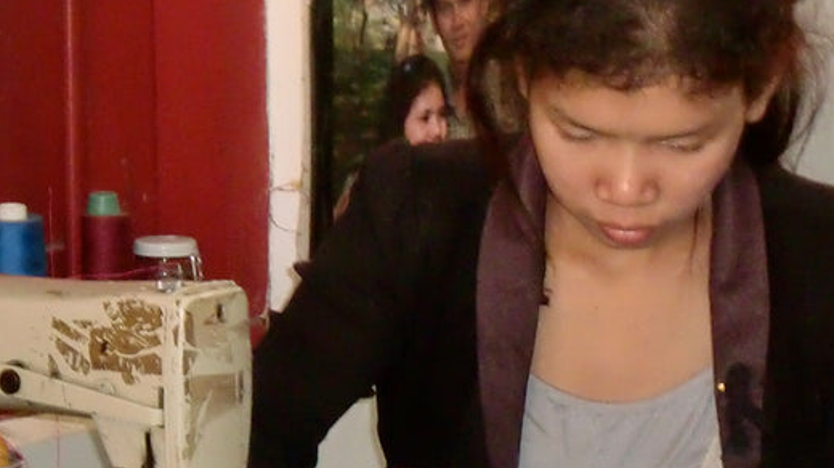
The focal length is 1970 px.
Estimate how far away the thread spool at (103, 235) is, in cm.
227.0
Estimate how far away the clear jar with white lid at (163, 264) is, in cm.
227.3
